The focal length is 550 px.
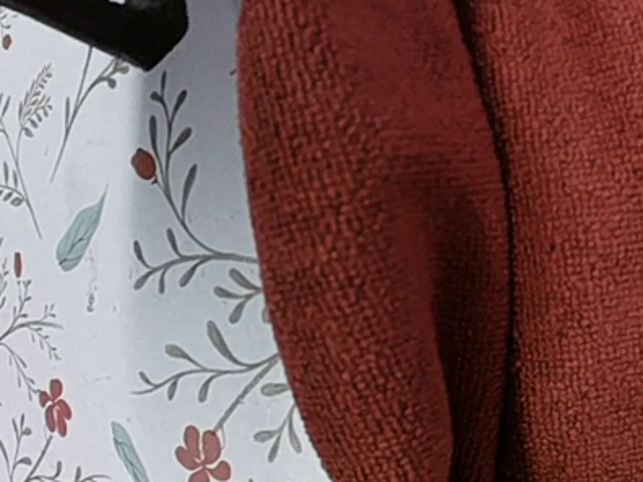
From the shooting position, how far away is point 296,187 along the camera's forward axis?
7.3 centimetres

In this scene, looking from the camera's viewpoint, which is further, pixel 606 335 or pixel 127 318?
pixel 127 318

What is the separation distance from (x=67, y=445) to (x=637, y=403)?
0.162m

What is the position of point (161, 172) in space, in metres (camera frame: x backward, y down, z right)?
(-0.140, -0.017, -0.042)

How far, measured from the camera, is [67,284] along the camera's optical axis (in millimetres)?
158

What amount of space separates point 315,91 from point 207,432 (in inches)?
3.75

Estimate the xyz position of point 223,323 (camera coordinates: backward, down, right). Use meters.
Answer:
(-0.130, 0.020, -0.023)

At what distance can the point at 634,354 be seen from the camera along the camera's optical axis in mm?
80

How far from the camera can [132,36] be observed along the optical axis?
0.109 m

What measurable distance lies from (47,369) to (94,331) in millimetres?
30

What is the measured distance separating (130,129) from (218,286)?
5.3 centimetres

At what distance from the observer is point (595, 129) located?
0.275 ft

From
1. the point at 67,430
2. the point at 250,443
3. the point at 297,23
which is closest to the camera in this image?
the point at 297,23

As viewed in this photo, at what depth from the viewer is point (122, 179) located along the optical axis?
14.7cm

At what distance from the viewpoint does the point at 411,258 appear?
0.075 meters

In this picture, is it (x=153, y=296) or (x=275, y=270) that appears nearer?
(x=275, y=270)

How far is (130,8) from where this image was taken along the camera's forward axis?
10.8 centimetres

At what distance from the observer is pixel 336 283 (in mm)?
72

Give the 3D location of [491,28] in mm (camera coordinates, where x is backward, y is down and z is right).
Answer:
(-92, -39, 30)

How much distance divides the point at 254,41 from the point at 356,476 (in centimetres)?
6.2

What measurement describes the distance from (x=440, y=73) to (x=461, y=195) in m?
0.020

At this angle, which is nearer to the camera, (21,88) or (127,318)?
(127,318)

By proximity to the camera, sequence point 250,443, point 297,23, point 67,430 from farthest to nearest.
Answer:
1. point 67,430
2. point 250,443
3. point 297,23
